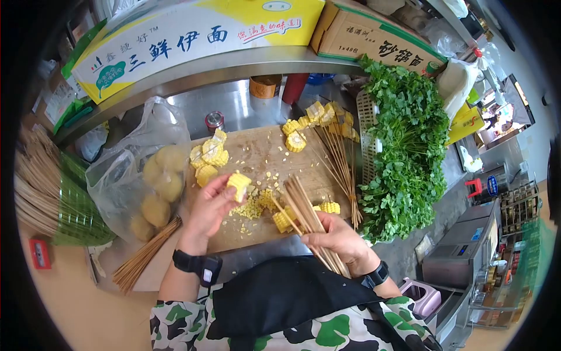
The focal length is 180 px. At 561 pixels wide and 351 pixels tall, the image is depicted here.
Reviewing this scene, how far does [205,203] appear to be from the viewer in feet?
0.954

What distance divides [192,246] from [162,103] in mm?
275

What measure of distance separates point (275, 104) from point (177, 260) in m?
0.598

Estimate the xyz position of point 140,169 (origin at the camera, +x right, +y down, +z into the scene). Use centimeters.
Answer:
(-45.5, -3.3, 41.8)

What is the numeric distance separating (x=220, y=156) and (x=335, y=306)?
0.414 metres

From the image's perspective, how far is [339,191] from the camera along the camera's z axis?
1.784 ft

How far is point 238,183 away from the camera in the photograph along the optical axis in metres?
0.314

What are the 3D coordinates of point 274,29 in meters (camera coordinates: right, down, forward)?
(-0.027, -0.295, 0.262)

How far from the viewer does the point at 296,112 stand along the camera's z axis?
0.643m

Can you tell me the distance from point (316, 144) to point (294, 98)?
0.197 metres

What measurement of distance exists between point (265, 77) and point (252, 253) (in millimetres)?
597

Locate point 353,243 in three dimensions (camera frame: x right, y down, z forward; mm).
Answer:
(108, 105, 269)

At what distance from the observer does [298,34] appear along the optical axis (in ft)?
0.956

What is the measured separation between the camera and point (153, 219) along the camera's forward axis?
376mm

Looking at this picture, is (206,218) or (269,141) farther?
(269,141)

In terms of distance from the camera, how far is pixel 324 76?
0.694 metres

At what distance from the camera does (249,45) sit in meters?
0.283

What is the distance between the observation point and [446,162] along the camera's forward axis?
958 millimetres

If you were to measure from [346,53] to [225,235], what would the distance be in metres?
0.541

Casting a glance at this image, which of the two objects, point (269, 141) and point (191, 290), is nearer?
point (191, 290)
